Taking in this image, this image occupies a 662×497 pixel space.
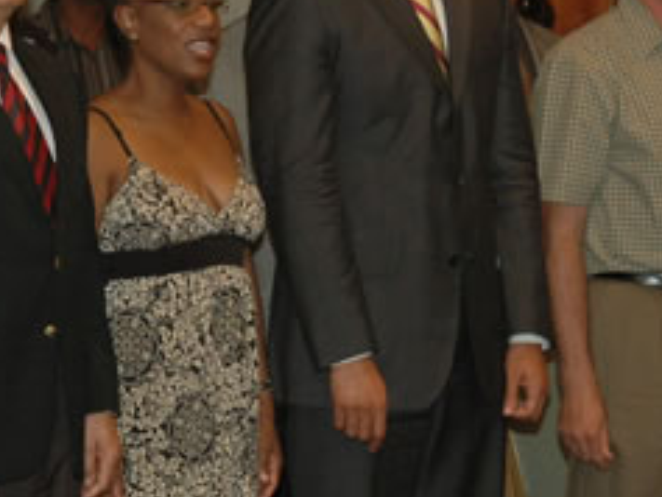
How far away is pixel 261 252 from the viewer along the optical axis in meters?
5.42

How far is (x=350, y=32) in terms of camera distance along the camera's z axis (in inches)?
159

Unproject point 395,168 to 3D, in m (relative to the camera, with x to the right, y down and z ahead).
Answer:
(0.12, -0.15, 4.05)

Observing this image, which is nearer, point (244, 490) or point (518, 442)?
point (244, 490)

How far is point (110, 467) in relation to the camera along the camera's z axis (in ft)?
12.3

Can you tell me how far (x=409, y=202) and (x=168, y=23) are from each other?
1.86 feet

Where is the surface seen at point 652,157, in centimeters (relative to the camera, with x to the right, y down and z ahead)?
(65, -18, 436)

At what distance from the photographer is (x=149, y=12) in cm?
399

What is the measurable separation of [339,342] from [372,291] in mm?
144

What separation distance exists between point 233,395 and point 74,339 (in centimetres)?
40

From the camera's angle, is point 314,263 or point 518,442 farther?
point 518,442

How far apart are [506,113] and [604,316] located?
477 mm

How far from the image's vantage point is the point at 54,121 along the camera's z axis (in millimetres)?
3707

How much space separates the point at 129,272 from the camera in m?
3.89

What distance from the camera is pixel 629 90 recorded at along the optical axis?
4.38 m

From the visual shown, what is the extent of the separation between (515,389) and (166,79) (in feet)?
3.05

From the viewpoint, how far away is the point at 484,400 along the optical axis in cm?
419

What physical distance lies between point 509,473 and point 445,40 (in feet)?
3.91

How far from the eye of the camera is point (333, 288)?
3.96 meters

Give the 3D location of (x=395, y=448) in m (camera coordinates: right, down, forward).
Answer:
(0.12, 0.38, 4.08)
